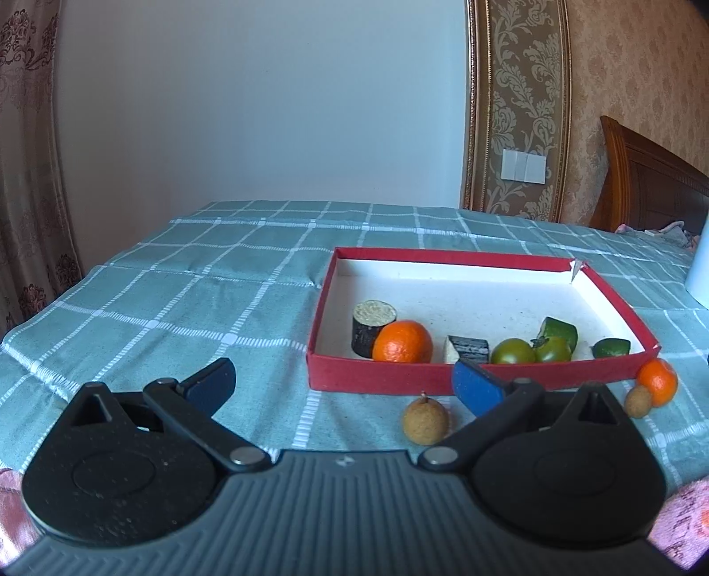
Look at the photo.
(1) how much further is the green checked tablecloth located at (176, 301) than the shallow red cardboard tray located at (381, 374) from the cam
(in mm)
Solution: Around 118 mm.
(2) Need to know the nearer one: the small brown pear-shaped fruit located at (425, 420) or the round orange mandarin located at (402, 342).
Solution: The small brown pear-shaped fruit.
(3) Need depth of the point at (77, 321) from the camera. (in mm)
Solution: Around 270 mm.
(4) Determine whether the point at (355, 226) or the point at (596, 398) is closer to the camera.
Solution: The point at (596, 398).
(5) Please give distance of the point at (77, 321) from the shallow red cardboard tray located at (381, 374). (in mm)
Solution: Around 322 mm.
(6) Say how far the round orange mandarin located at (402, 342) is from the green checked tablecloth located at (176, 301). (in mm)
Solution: Around 244 mm.
